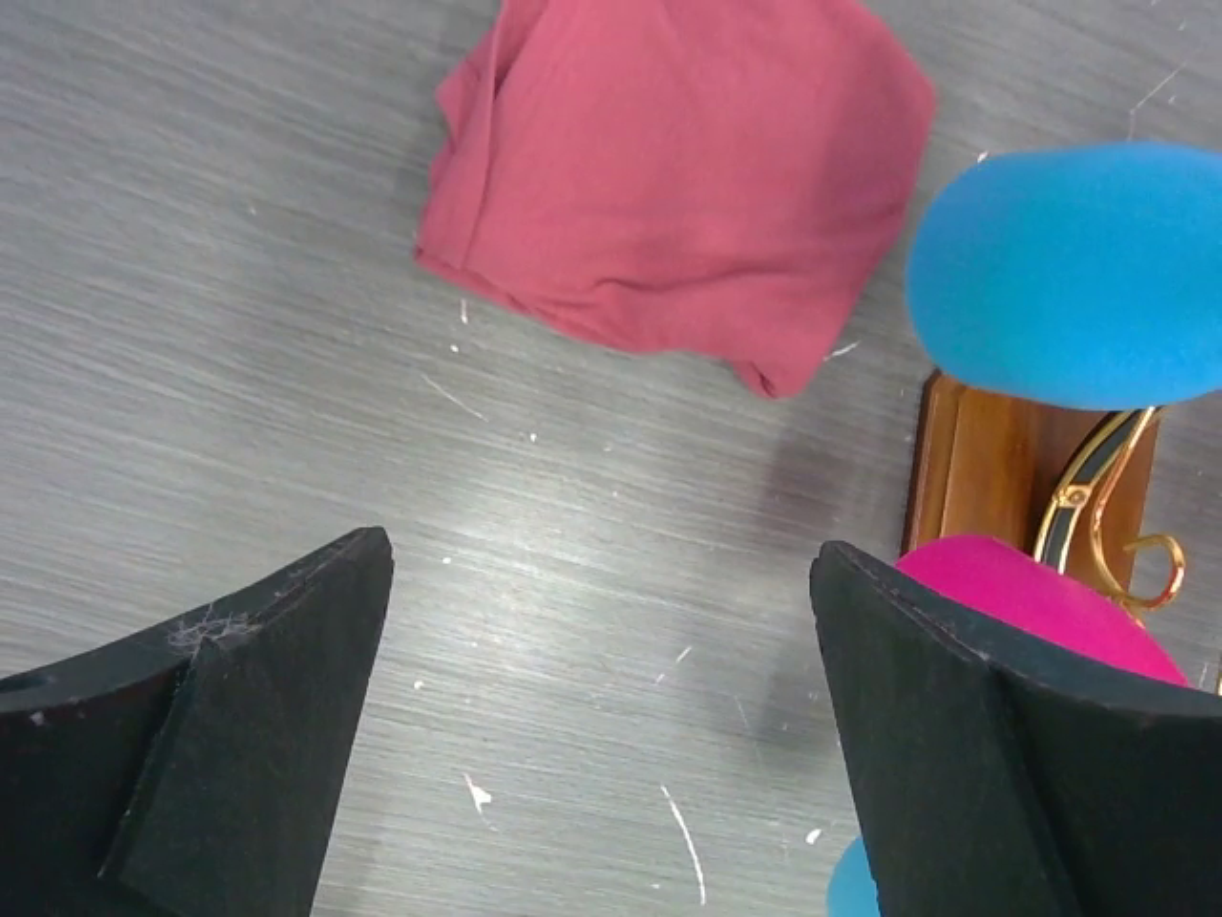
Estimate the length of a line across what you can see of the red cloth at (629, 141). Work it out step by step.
True size ≈ 21.4 cm
Edges: (444, 84), (900, 226)
Size in the image = √((900 − 444)² + (226 − 84)²) = 478 px
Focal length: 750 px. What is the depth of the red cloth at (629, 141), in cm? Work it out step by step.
Depth = focal length × true size / size in the image = 750 × 21.4 / 478 = 33.6 cm
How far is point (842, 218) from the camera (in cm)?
33.7
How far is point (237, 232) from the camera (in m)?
0.33
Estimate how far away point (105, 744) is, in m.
0.07
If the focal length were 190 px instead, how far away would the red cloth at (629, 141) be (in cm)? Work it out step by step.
Depth = focal length × true size / size in the image = 190 × 21.4 / 478 = 8.5 cm
